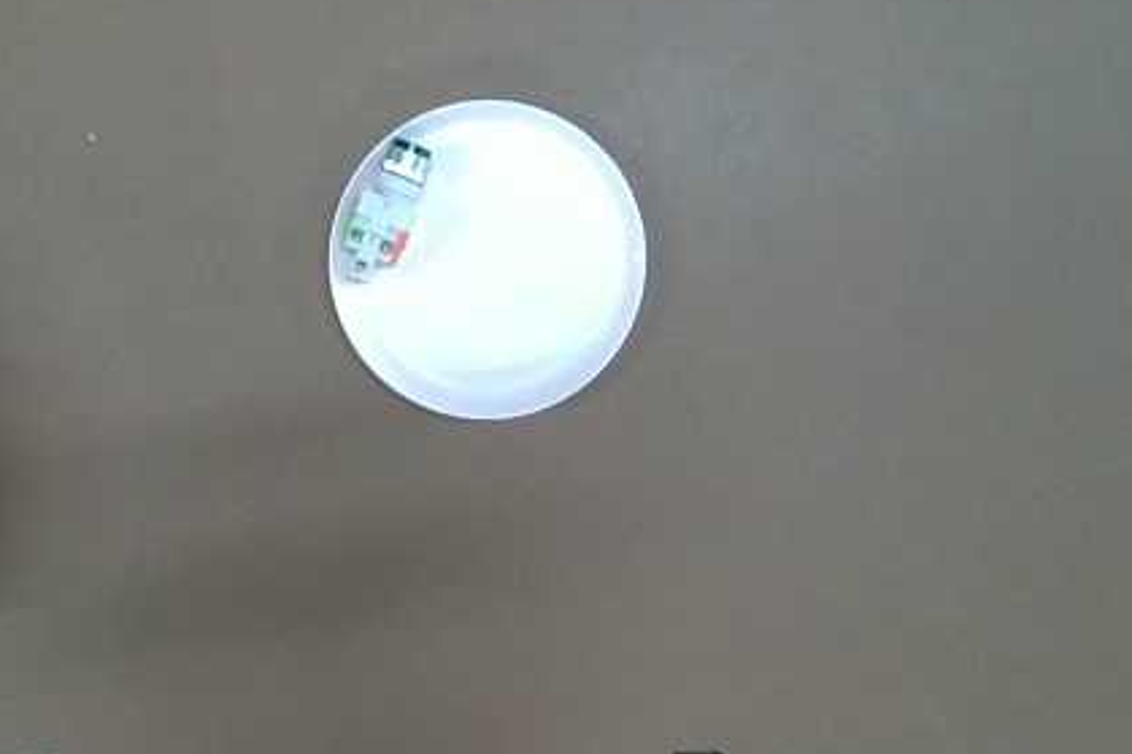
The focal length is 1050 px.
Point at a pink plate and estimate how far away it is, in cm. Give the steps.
Location: (522, 312)
Edge pixels: (487, 101), (487, 420)
Size in pixels = 420 - 101 = 319 px
Real size ≈ 18.5 cm
Distance = focal length · real size / size in pixels = 1050 · 18.5 / 319 = 60.9 cm
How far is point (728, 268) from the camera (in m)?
0.613
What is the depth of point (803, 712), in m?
0.647
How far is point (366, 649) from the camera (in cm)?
66.5
